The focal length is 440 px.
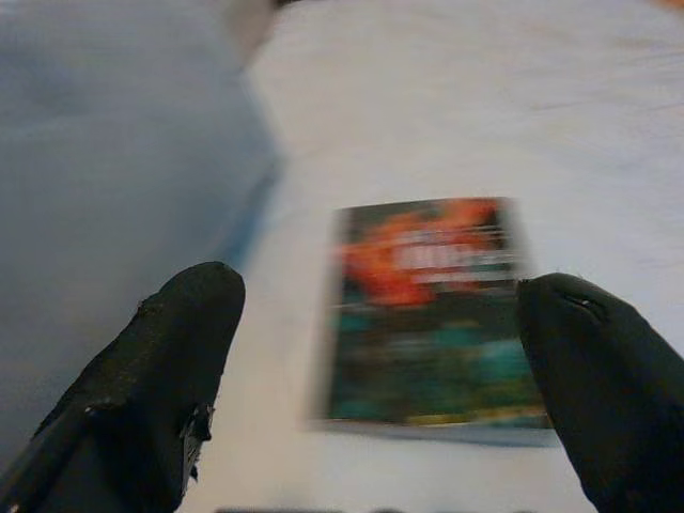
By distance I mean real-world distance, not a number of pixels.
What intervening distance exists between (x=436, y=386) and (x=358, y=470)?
70mm

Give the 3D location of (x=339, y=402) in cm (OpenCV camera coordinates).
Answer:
(-0.3, 9.2, 28.2)

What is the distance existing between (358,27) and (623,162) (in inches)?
24.36

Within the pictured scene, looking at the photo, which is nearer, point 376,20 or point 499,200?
point 499,200

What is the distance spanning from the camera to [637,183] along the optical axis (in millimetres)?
429

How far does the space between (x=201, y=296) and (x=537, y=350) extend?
69 mm

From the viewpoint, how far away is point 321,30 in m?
0.891

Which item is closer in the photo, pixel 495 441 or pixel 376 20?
pixel 495 441

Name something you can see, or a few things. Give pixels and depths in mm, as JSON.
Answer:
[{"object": "book", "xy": [428, 310], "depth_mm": 324}]

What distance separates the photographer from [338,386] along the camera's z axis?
0.951ft

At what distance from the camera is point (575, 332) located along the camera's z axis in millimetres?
78

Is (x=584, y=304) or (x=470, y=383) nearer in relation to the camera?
(x=584, y=304)

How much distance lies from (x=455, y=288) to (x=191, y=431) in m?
0.284

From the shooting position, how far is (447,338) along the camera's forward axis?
30.5 cm

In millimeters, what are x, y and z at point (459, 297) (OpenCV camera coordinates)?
(85, 29, 329)

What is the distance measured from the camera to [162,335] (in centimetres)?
6.9

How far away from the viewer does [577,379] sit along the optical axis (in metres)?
0.078

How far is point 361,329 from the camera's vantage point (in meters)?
0.319
